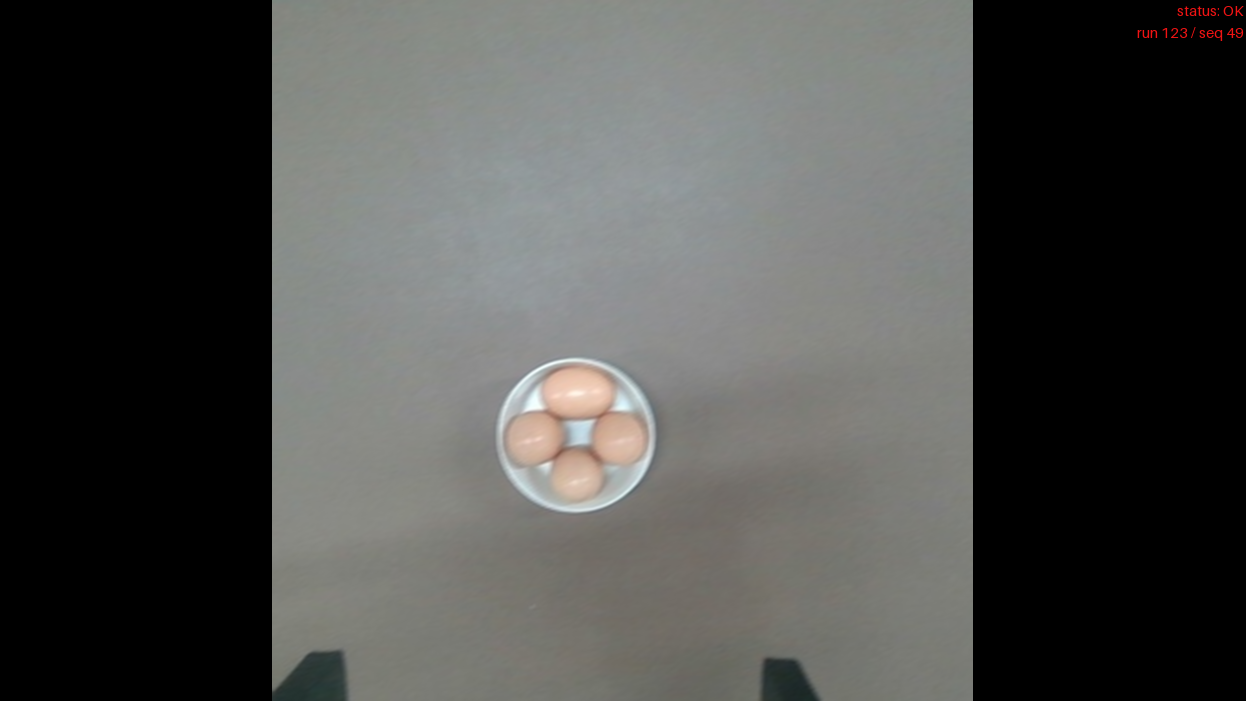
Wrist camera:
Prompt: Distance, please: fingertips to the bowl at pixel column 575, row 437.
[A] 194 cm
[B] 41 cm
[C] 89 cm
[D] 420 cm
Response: [B] 41 cm

